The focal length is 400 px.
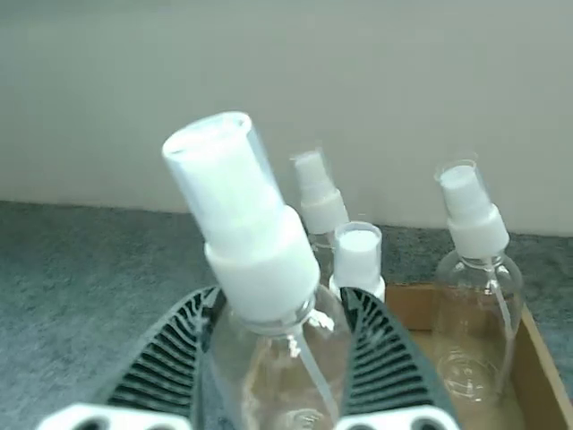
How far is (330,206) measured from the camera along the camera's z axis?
0.202 metres

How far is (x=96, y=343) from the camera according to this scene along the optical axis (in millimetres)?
305

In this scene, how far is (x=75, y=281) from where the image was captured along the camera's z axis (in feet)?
1.213

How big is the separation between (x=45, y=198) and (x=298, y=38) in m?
0.387

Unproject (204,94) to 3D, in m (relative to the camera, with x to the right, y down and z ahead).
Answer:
(-0.084, -0.111, 0.372)

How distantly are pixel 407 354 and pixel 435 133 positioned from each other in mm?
278

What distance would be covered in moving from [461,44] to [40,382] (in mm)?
384

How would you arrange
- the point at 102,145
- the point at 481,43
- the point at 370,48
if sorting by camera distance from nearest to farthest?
the point at 481,43, the point at 370,48, the point at 102,145

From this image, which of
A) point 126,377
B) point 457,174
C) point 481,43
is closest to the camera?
point 126,377

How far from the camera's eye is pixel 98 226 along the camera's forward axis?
444mm

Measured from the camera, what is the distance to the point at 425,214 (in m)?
0.378

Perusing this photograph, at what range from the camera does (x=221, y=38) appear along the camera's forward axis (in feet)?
1.115

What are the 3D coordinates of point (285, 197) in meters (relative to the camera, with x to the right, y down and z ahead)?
(-0.011, -0.018, 0.411)

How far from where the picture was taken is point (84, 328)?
12.59 inches

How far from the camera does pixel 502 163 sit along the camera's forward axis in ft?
1.092

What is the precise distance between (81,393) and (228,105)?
0.256 meters

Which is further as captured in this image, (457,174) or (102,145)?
(102,145)

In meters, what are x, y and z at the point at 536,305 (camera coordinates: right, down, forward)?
(0.171, 0.064, 0.288)

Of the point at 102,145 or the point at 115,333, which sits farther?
the point at 102,145

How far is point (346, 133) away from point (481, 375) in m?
0.214

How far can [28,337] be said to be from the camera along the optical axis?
31.9 cm

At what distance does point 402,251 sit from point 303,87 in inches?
6.48

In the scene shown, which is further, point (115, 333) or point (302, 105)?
point (302, 105)
